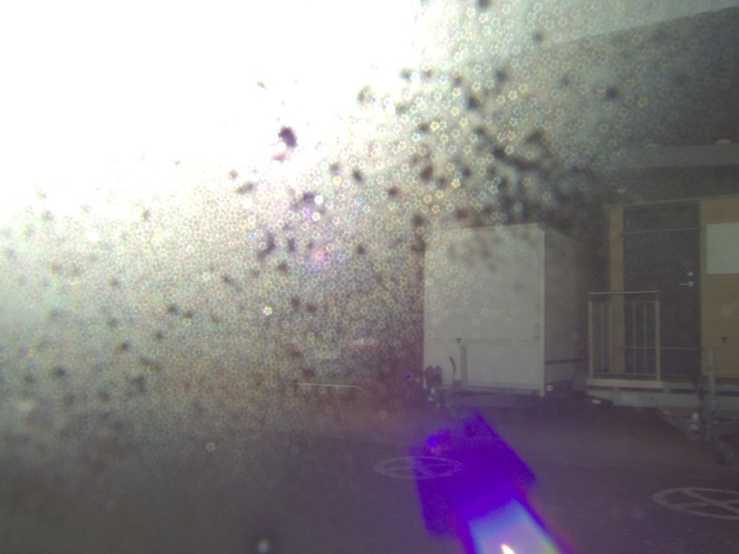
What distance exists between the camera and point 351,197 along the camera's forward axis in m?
19.5

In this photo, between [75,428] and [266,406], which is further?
[266,406]

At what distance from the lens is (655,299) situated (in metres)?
8.04

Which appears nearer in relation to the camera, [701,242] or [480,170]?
[701,242]

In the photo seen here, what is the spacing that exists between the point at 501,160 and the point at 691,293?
8.28 metres

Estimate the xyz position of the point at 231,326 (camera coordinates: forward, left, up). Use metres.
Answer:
(13.32, 2.75, -0.94)

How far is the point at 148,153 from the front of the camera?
16343 mm

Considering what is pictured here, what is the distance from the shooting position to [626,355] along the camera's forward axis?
26.5 ft

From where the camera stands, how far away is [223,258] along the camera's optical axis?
28152mm

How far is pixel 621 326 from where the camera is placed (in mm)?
8165

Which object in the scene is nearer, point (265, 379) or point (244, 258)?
point (265, 379)

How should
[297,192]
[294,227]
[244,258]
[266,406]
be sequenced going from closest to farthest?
[266,406] < [297,192] < [294,227] < [244,258]

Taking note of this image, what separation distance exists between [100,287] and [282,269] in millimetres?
13907

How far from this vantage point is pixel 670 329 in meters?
7.93

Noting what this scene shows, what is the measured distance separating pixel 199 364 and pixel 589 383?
6.86m

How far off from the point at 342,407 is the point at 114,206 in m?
14.9

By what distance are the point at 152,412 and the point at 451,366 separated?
14.6 ft

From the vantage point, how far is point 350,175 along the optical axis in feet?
56.8

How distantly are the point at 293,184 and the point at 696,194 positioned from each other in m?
12.0

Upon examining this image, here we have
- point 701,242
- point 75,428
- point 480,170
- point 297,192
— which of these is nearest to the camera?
point 701,242

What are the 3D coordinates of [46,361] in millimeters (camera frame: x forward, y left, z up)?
(12313, 5954, -1488)

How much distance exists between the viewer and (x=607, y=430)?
801 centimetres

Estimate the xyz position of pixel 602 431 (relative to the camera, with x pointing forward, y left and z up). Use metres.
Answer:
(7.68, -2.66, -1.70)
